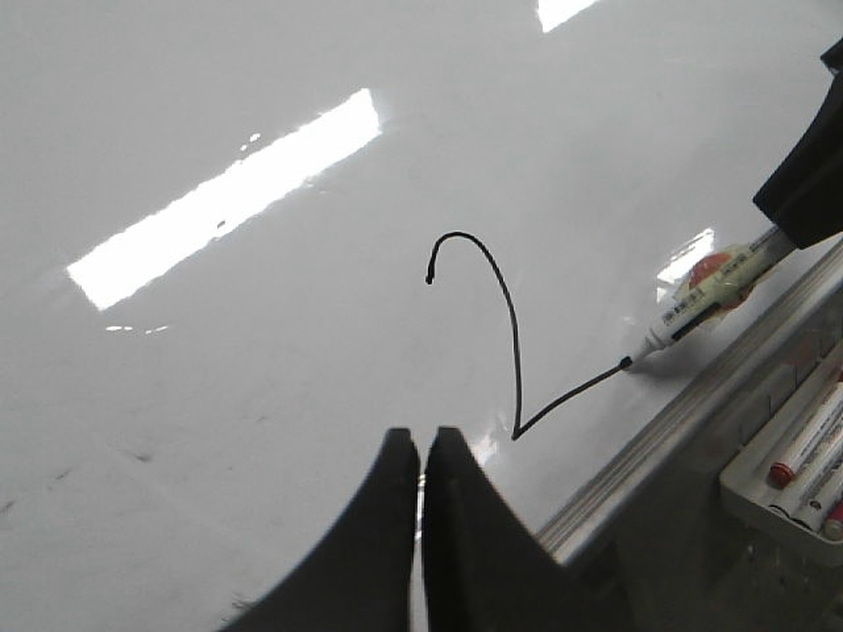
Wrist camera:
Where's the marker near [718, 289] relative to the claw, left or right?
Right.
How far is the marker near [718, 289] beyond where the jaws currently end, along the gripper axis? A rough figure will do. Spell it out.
Nineteen centimetres.
